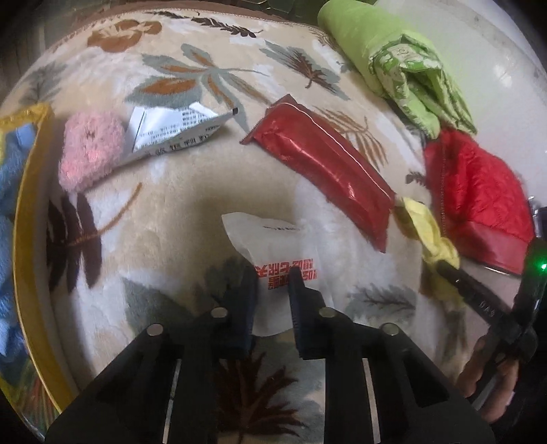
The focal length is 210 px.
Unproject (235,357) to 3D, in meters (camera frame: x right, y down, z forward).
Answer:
(-0.014, 0.051, 0.068)

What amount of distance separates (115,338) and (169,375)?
2.20 inches

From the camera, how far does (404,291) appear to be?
6.57 inches

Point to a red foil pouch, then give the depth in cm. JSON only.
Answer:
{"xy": [321, 164], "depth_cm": 15.6}

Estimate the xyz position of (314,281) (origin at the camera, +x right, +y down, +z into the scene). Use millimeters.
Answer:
(30, 40, 141)

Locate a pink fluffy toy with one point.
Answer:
(91,150)

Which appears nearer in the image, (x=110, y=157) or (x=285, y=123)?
(x=110, y=157)

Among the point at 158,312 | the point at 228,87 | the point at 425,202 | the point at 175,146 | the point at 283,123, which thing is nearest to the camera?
the point at 158,312

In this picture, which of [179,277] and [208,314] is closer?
[208,314]

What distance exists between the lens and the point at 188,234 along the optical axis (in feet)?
0.401

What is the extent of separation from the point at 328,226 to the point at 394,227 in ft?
0.337

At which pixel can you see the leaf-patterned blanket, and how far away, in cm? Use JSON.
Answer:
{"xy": [171, 191], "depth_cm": 12.5}

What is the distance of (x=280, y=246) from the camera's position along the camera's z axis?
0.420 ft

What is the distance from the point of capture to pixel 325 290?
0.488 feet

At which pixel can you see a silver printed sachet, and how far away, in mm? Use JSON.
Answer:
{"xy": [174, 132], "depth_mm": 114}

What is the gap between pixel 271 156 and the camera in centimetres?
16.8

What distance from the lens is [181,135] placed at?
11.1 cm

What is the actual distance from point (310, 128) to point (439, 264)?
214 millimetres

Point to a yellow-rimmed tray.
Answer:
[24, 239]

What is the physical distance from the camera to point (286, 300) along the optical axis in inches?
4.82

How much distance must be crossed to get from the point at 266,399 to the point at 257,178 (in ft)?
0.521

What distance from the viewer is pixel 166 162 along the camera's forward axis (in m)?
0.129
